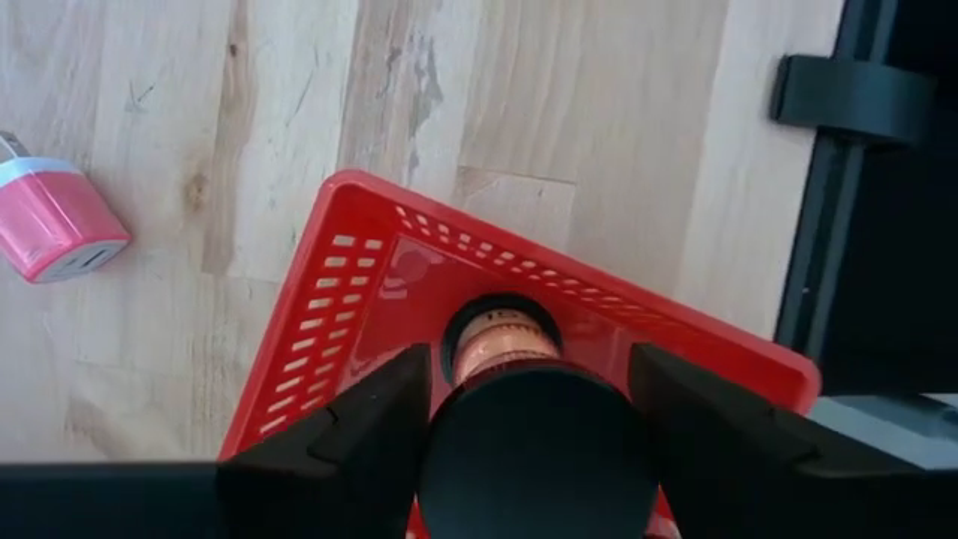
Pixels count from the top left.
Is the pink plug at (54, 217) at a distance of less than 3 inches from the tips of the gripper fingers?
[A] No
[B] Yes
Answer: A
Are my finger tips less than 3 inches off from the black roll at (541, 448)?
[A] Yes
[B] No
Answer: A
